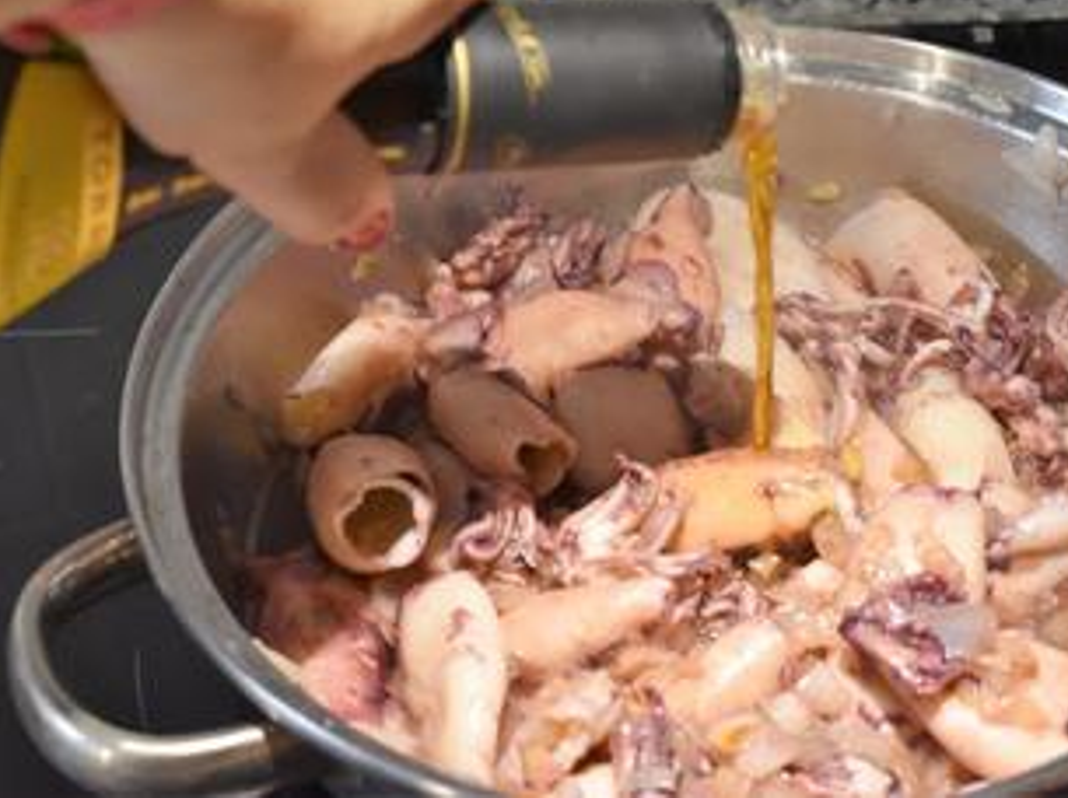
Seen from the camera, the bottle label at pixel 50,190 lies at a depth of 729 mm.
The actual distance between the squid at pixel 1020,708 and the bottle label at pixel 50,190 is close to 287 mm.
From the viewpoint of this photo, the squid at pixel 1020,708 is 836 mm away.
